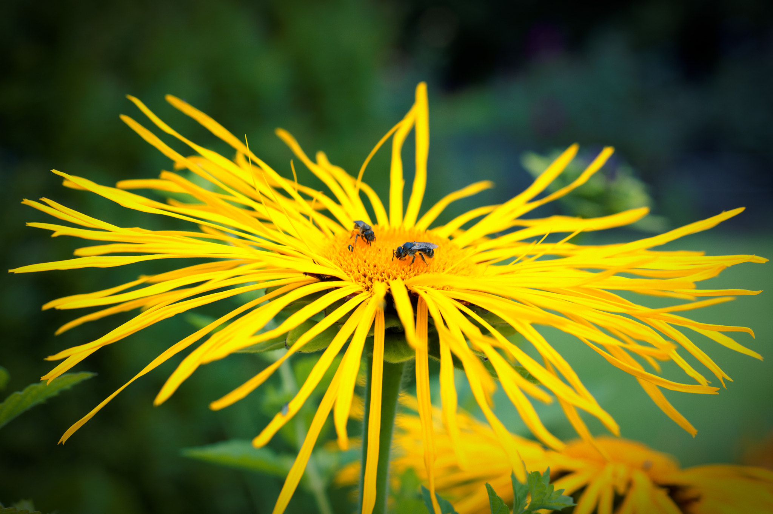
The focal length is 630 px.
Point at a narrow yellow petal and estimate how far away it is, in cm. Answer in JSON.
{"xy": [162, 360], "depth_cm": 8.8}
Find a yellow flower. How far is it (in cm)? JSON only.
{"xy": [391, 289], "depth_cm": 10.5}
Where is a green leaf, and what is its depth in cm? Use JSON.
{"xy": [242, 457], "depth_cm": 13.5}
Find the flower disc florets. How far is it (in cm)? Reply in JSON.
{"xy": [393, 267], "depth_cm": 11.8}
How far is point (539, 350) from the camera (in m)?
0.098
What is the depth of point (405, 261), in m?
0.121
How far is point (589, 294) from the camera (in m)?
0.110
